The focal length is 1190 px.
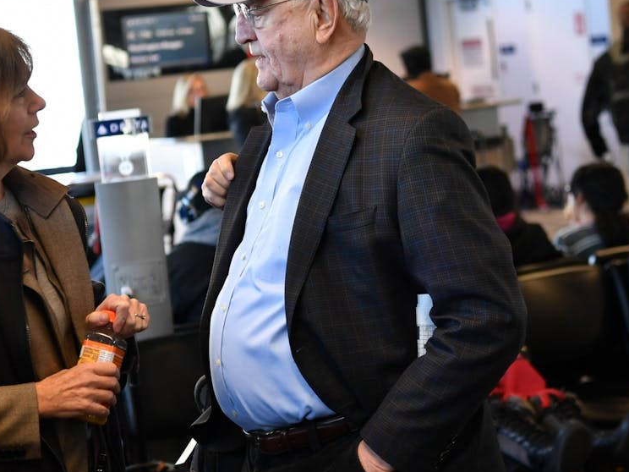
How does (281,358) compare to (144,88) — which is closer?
(281,358)

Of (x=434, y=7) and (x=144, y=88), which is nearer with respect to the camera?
(x=144, y=88)

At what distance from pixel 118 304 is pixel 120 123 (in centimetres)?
166

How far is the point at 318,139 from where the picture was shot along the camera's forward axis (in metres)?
2.03

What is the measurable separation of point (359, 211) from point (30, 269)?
1.86 ft

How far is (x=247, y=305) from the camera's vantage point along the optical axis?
2023 mm

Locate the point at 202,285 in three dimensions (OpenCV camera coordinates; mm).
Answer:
(-386, 171, 4108)

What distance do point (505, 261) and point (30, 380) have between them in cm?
80

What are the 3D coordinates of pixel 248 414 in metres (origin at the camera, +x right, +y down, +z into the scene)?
(-0.11, 0.31, 2.06)

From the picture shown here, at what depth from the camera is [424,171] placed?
6.20 ft

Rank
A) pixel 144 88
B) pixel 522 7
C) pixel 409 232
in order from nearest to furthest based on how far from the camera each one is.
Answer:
pixel 409 232
pixel 144 88
pixel 522 7

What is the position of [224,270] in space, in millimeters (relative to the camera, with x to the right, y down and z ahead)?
(-165, 63, 2178)

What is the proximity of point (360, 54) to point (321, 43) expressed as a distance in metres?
0.08

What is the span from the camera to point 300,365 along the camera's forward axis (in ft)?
6.35

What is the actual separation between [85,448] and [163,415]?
1.78m

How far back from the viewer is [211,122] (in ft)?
31.1

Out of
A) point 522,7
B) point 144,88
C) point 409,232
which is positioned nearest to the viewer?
point 409,232

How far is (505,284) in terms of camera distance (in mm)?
1908

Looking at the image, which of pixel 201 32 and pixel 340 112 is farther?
pixel 201 32

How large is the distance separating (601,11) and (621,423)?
1048 cm

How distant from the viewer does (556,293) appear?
184 inches

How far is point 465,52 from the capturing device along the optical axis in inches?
678

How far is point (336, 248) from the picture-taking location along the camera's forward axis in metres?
1.95
